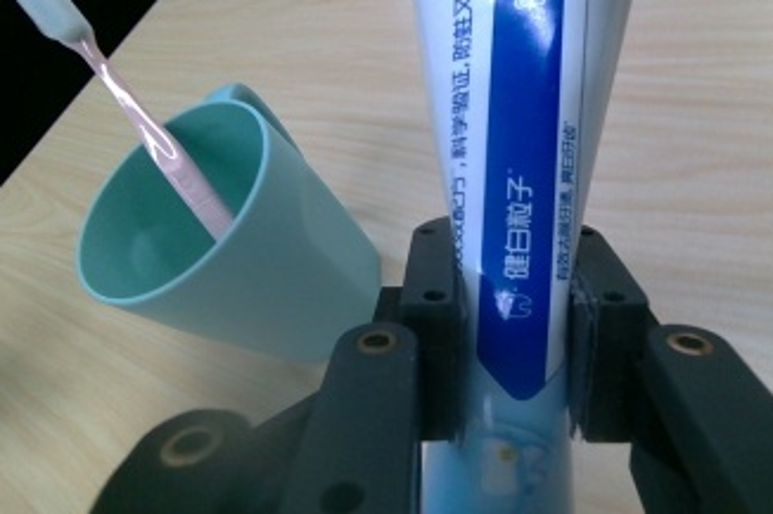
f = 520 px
1. If the box drawn around the cup is expanded until it covers the tube too, which vertical edge of the box stays where it was, the left or right one?
left
2. If the robot turned its wrist camera as little as possible so that the cup ended up dead centre, would it turn left or right?
left
3. If the tube and the cup were towed in a line straight toward the camera, would the cup be in front?
no
